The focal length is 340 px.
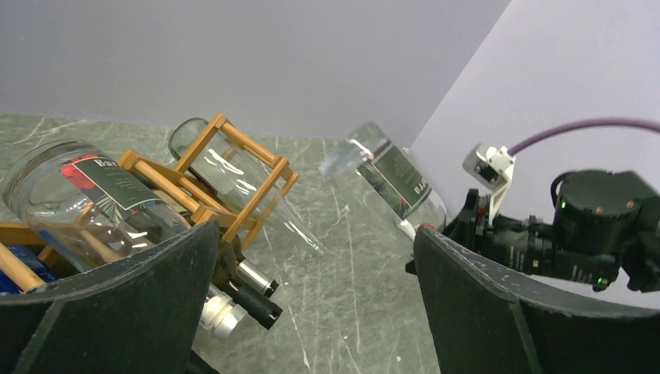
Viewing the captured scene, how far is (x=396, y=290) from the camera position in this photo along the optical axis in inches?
28.31

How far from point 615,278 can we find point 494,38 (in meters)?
0.834

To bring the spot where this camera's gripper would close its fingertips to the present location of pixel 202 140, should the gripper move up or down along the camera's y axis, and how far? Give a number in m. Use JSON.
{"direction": "up", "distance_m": 0.089}

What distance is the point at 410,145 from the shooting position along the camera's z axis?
121.1cm

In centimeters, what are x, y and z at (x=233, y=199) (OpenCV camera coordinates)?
(-14.9, 1.5, 52.1)

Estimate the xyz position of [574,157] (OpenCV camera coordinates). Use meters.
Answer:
(0.568, -0.073, 0.768)

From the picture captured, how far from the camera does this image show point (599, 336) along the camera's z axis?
49 mm

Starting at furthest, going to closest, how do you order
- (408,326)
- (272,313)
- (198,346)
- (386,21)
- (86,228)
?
(386,21), (408,326), (198,346), (272,313), (86,228)

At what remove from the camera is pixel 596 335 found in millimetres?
49

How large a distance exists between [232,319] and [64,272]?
214mm

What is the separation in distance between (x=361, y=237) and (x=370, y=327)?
0.720ft

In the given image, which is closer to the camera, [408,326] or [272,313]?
[272,313]

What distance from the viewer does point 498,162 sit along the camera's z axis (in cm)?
34.2

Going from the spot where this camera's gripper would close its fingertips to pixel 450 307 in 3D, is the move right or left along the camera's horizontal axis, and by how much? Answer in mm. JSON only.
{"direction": "right", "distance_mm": 44}

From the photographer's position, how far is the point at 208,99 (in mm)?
796

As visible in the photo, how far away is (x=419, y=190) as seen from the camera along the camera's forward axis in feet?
1.281

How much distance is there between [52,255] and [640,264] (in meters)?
0.590

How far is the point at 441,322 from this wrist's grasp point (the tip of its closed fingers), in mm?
64

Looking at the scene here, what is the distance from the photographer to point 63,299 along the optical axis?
0.064 meters

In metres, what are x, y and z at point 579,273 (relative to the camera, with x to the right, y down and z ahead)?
(0.246, 0.082, 0.326)

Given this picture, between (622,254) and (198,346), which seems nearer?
(622,254)

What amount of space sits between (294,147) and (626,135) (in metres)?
0.760

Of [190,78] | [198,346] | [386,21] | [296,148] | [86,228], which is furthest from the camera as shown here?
[296,148]

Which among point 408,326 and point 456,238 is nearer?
point 456,238

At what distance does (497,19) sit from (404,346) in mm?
892

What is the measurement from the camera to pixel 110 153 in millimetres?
676

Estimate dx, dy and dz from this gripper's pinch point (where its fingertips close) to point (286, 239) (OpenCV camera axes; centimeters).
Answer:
(-8.3, 8.7, 54.9)
